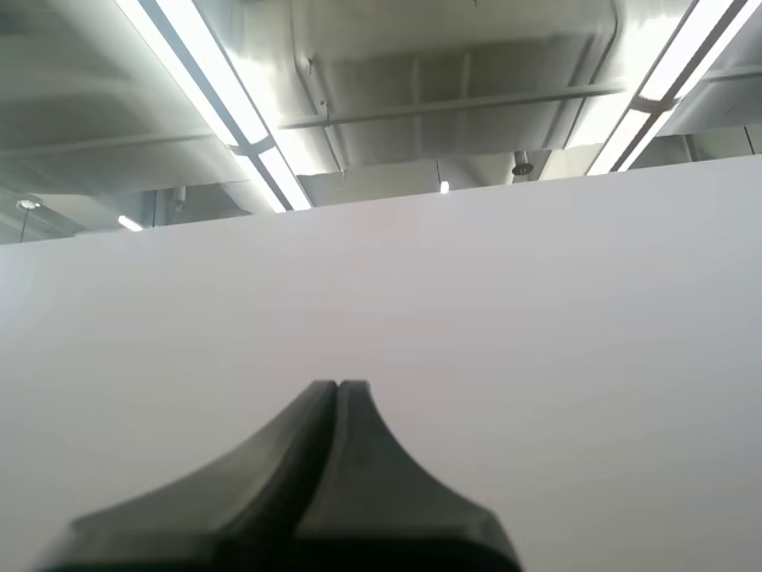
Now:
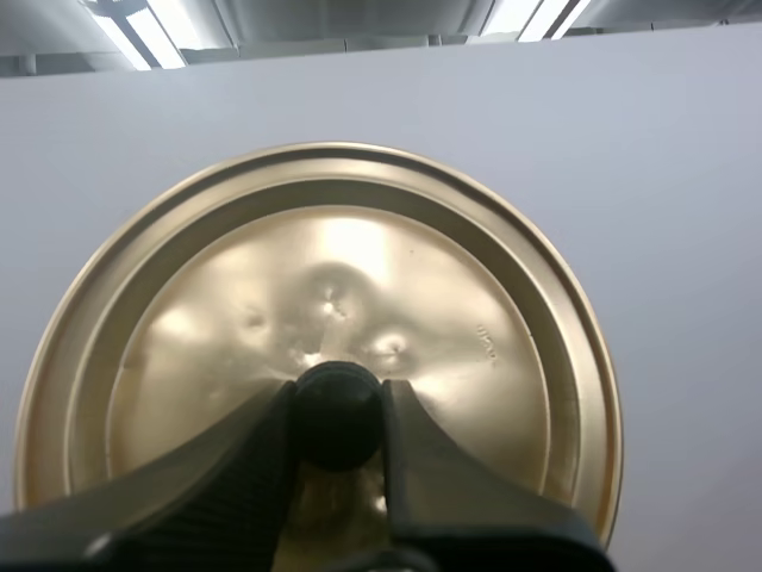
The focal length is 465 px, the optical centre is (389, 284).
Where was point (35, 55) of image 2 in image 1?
[185, 187]
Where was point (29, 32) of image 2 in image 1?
[185, 171]
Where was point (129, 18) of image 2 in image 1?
[260, 155]
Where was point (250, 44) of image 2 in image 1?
[355, 168]
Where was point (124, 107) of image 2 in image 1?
[282, 235]
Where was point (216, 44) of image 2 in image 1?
[326, 170]
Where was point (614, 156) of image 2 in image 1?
[688, 263]
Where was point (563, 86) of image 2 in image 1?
[634, 206]
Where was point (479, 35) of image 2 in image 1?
[563, 148]
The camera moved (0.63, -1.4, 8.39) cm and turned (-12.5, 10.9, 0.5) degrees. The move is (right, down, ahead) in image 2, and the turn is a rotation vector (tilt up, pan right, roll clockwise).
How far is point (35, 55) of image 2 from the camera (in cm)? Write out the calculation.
In image 1: (185, 187)
Lens distortion: small
With the camera's turn undone = (185, 187) rotated by (12.5, -10.9, -0.5) degrees = (44, 57)
Disparity in x = 44 - 35 = 9 px, too small to triangulate
Depth by eye ≈ 270.1 cm
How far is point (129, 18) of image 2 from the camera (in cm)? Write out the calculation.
In image 1: (260, 155)
Lens distortion: small
With the camera's turn undone = (260, 155) rotated by (12.5, -10.9, -0.5) degrees = (138, 22)
Disparity in x = 138 - 129 = 9 px, too small to triangulate
Depth by eye ≈ 208.1 cm
